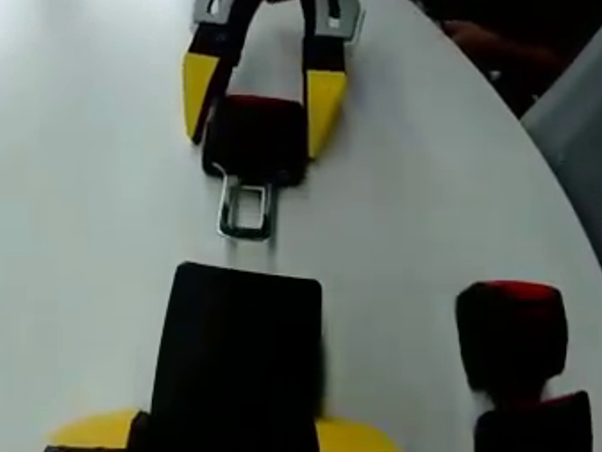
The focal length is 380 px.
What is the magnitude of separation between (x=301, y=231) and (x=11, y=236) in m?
0.143

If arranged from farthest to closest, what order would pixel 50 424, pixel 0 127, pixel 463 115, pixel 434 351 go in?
pixel 463 115, pixel 0 127, pixel 434 351, pixel 50 424

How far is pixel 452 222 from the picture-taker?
7.94 inches

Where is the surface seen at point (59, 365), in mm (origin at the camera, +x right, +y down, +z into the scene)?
(-91, 55, 118)

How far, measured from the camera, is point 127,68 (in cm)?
23.8

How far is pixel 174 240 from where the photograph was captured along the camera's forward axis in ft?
0.531

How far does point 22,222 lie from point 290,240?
0.439 ft

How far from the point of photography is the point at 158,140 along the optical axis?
19.8 centimetres

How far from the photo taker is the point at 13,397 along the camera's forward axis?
0.104m

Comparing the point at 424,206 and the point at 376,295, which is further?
the point at 424,206

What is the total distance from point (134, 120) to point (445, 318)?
0.202 metres

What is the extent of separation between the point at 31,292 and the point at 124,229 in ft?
0.173

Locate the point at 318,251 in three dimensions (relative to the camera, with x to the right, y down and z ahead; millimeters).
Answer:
(8, 11, 174)

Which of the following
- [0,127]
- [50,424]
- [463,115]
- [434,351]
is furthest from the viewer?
[463,115]

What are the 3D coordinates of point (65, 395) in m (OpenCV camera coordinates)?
(-0.086, 0.065, 0.112)

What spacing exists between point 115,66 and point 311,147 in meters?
0.166

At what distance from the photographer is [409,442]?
0.129 metres

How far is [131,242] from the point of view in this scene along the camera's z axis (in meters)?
0.157

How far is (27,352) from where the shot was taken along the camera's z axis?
0.116 meters

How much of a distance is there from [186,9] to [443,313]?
341 millimetres

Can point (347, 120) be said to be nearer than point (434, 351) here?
No

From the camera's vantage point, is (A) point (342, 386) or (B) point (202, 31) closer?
(A) point (342, 386)

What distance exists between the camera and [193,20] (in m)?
0.190
